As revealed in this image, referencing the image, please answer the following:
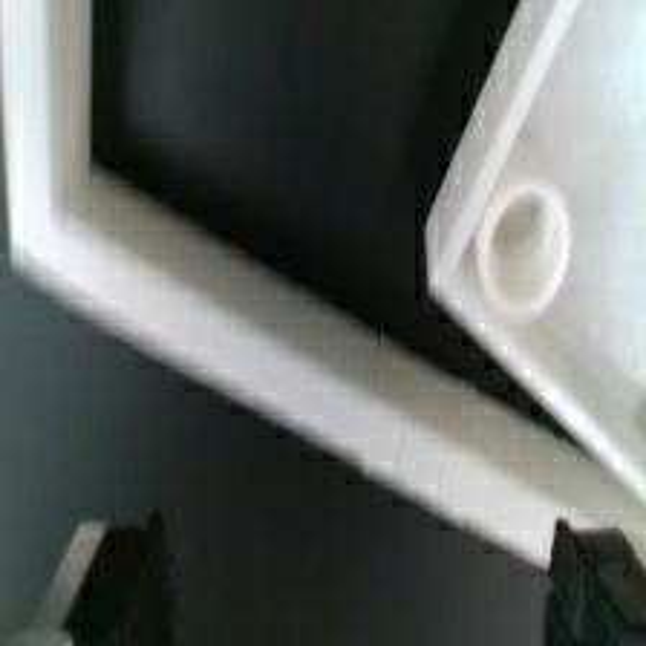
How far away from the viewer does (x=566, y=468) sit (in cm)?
22.5

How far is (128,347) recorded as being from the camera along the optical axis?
0.260m

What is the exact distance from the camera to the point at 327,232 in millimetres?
221

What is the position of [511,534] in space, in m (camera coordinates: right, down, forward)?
(0.089, 0.059, 0.221)

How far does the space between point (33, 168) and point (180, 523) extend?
0.153 meters

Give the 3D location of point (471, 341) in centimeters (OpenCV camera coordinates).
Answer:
(7.2, 0.7, 22.7)

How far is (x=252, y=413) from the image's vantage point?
0.262 metres

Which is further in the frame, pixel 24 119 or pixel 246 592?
pixel 246 592

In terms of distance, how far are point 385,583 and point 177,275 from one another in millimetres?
168

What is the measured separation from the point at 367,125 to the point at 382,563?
0.514 ft

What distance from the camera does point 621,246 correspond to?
0.199m

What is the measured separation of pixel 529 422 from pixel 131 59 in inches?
8.60

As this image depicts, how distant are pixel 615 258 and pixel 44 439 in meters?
0.325

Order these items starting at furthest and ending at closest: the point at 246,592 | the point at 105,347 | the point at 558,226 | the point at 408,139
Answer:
the point at 246,592
the point at 105,347
the point at 408,139
the point at 558,226

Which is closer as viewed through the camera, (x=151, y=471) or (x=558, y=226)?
(x=558, y=226)

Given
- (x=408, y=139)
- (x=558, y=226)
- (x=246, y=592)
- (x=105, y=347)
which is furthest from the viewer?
(x=246, y=592)

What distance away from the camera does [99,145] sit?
0.734 feet

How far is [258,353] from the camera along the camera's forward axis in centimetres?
21.2

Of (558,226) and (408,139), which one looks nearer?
(558,226)

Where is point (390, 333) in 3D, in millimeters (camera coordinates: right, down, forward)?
(32, 4, 233)

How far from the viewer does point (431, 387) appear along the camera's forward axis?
0.752 ft

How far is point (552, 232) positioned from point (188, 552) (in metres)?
0.244

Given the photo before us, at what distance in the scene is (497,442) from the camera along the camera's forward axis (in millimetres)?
223
